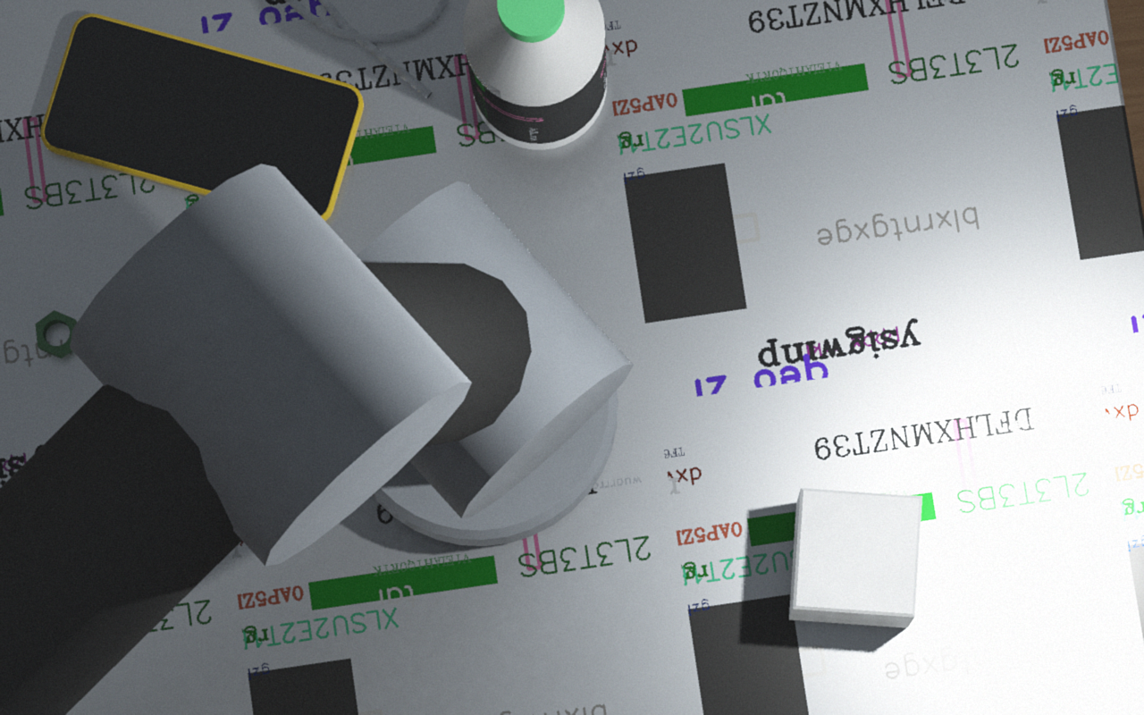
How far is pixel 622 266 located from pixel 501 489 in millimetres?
216

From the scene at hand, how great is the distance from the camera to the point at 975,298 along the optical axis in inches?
82.47

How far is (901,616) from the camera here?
79.40 inches

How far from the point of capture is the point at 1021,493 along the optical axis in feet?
6.82

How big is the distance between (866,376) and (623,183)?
150 mm

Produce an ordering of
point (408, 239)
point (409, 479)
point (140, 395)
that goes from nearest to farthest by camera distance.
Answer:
point (140, 395) < point (408, 239) < point (409, 479)

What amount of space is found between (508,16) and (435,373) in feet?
1.34

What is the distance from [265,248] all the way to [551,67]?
43.7cm

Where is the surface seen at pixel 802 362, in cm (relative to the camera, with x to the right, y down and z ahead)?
(11.0, 0.2, 209.1)

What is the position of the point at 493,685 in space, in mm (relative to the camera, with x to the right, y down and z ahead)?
(-37, 156, 2070)

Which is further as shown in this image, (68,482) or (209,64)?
(209,64)

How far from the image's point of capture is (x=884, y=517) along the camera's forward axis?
6.636 feet

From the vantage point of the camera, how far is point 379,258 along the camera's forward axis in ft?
6.12

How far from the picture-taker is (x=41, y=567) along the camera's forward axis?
1.58m

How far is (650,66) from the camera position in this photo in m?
2.12

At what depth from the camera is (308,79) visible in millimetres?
2108

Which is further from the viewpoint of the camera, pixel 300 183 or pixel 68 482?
pixel 300 183
